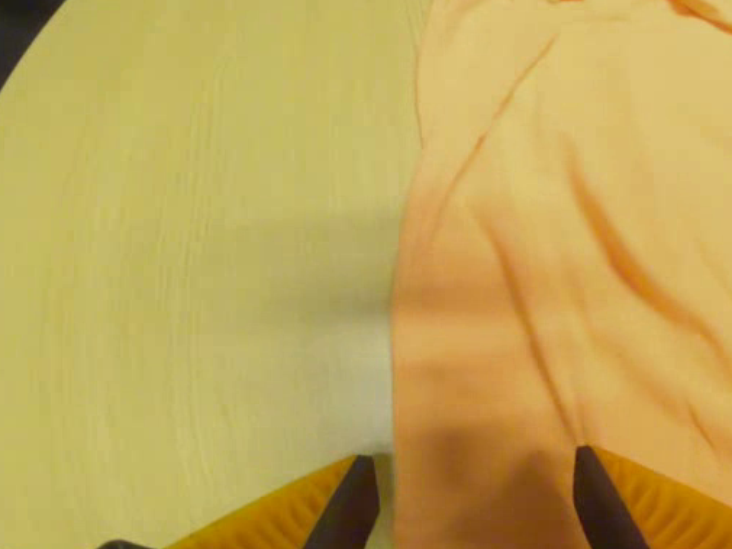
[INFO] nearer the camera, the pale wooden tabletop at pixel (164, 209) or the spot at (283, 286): The spot at (283, 286).
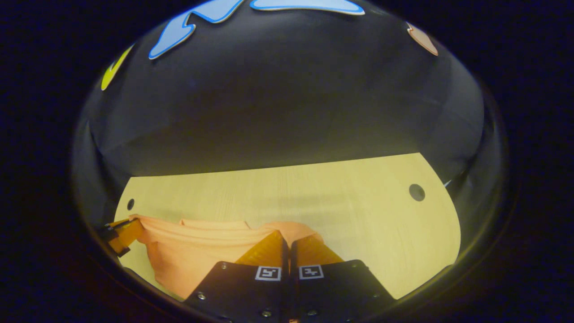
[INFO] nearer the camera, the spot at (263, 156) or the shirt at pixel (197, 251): The shirt at pixel (197, 251).
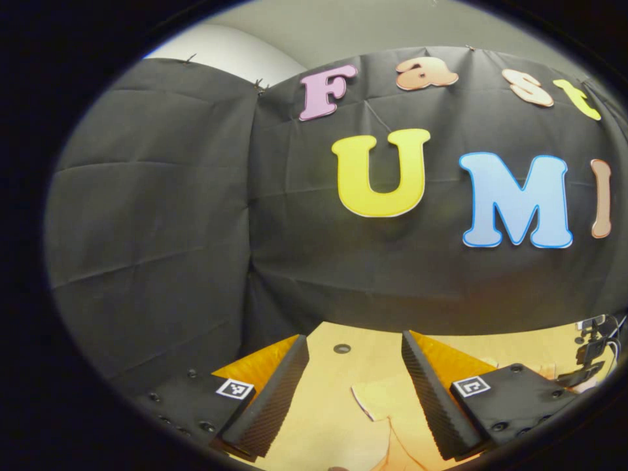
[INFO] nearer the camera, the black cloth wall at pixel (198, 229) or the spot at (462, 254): The spot at (462, 254).
